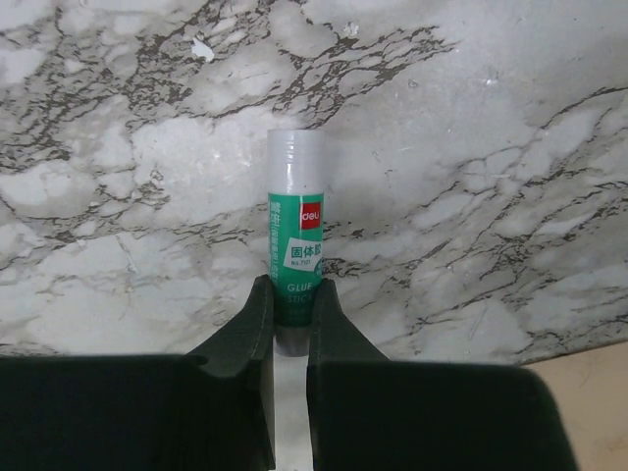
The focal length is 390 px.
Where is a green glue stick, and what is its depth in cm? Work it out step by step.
Location: (297, 149)
Edges: (269, 242), (321, 242)
Apparent size = 321 - 269 = 52 px
Real size ≈ 1.8 cm
Distance = focal length · real size / apparent size = 390 · 1.8 / 52 = 13.5 cm
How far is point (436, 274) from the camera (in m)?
0.160
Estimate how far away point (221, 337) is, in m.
0.090
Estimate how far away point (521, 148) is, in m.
0.148
